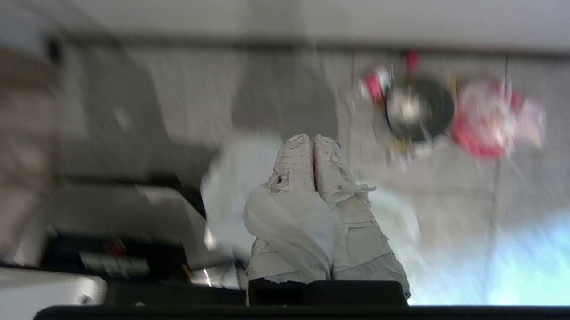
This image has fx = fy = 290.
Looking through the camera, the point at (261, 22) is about 649 mm away.
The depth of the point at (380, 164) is 784 mm.
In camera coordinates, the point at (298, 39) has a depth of 746 mm.
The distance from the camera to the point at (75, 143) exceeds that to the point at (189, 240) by 249 mm.
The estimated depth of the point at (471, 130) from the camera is 703 mm.
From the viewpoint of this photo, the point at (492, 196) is 777 mm away.
